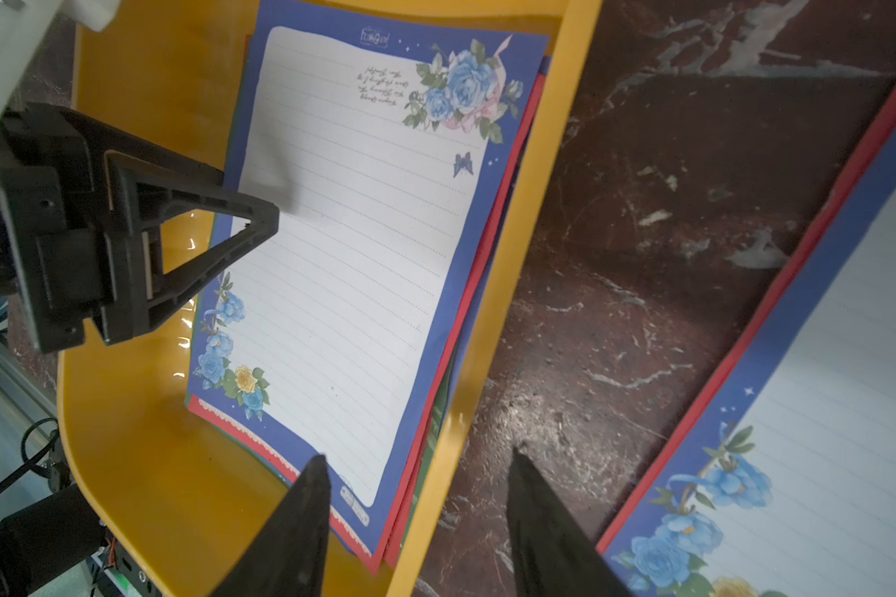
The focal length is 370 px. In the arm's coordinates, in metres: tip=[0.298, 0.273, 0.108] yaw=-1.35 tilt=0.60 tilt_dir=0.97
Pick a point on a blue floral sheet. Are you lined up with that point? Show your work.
Blue floral sheet: at (354, 223)
Going straight down, the gripper lands at: (449, 433)
Offset right in the image ≈ -0.075 m
Offset up in the image ≈ 0.067 m
Image right, in the arm's axes = (cos(yaw), sin(yaw)) = (cos(-1.35), sin(-1.35)) = (0.219, -0.976)
Image up, in the arm's axes = (-sin(yaw), cos(yaw)) = (0.976, 0.219)
Move = offset right × image right + offset up × image up = -0.075 × (0.219, -0.976) + 0.067 × (0.976, 0.219) = (0.049, 0.088) m
Goal = tip + move = (0.298, 0.273) + (0.049, 0.088) = (0.347, 0.361) m
Length of the move = √(0.049² + 0.088²) = 0.101 m
Lined up (within 0.02 m)? 0.101 ≥ 0.02, so no
